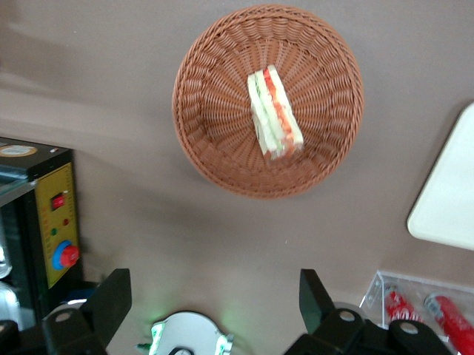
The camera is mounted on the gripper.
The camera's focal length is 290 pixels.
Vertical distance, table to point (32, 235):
12.3 cm.
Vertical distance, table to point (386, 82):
0.0 cm.
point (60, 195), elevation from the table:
5.3 cm.
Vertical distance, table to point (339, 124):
2.9 cm.
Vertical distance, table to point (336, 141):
3.6 cm.
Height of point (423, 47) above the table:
0.0 cm.
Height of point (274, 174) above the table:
2.1 cm.
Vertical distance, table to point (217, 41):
3.5 cm.
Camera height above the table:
50.4 cm.
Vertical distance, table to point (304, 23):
5.2 cm.
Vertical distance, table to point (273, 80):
4.0 cm.
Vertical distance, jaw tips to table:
37.3 cm.
